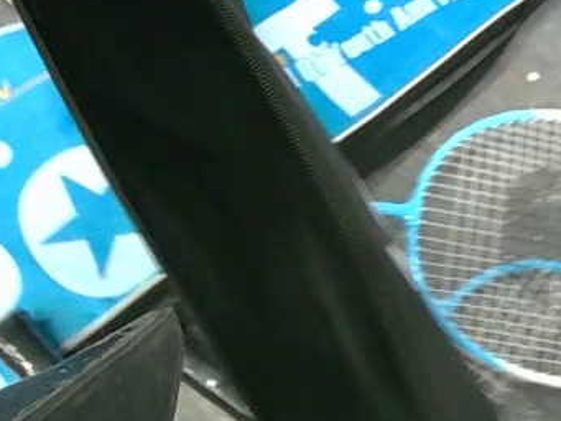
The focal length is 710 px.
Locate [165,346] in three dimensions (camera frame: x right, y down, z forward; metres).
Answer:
(-0.022, 0.026, 0.141)

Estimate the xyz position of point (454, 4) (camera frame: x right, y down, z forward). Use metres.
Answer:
(0.134, -0.157, 0.535)

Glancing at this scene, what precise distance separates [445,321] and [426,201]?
0.283 ft

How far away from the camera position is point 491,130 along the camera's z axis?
1.656 feet

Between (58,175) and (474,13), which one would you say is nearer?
(58,175)

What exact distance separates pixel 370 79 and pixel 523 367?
229 mm

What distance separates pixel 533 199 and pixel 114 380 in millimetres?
424

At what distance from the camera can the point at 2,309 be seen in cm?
47.0

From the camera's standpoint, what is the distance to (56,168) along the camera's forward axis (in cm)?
49.5

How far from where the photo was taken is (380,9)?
0.535 metres

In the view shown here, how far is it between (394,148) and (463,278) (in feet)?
0.352

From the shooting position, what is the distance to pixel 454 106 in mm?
530

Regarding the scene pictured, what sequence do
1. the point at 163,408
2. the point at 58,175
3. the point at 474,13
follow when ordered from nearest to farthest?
the point at 163,408
the point at 58,175
the point at 474,13

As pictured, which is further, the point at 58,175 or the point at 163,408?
the point at 58,175

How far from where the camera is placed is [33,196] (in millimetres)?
491

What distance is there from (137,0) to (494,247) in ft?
1.050

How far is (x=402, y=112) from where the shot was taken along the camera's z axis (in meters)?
0.511

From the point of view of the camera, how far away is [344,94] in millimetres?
510

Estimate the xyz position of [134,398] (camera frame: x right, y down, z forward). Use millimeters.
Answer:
(-24, 32, 123)

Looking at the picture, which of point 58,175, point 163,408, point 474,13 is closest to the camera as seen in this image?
point 163,408

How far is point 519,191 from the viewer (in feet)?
1.600

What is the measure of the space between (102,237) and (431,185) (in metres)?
0.224
